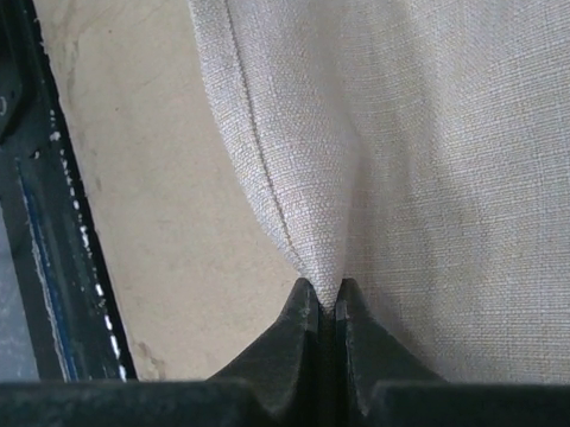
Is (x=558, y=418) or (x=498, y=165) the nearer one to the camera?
(x=558, y=418)

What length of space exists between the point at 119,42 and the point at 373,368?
10.40 inches

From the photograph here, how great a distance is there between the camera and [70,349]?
34.6 centimetres

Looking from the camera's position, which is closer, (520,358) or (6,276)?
(520,358)

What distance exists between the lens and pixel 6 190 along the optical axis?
1.355 ft

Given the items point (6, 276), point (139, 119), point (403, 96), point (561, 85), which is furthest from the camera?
point (6, 276)

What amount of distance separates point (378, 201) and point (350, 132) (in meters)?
0.023

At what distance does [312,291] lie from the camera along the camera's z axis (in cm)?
12.7

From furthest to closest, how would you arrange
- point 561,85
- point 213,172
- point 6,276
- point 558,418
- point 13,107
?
point 6,276 → point 13,107 → point 213,172 → point 561,85 → point 558,418

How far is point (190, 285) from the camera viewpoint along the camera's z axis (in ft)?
0.826

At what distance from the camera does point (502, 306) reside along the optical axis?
137 millimetres

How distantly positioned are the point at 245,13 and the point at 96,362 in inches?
9.63

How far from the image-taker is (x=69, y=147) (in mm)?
350

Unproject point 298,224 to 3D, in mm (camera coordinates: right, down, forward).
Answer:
(4, 3, 130)

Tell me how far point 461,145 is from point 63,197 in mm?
277

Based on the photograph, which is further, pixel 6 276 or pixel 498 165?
pixel 6 276

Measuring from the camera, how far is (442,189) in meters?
0.150

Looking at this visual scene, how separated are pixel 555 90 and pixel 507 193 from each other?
0.029 m

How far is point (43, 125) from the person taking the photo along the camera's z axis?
36.6cm

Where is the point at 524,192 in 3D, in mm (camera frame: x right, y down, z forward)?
(65, -6, 134)

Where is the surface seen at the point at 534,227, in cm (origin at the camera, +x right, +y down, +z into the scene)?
(6.7, 0.4, 13.2)

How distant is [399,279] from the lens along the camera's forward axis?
159 millimetres

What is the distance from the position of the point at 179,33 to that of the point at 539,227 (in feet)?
0.621
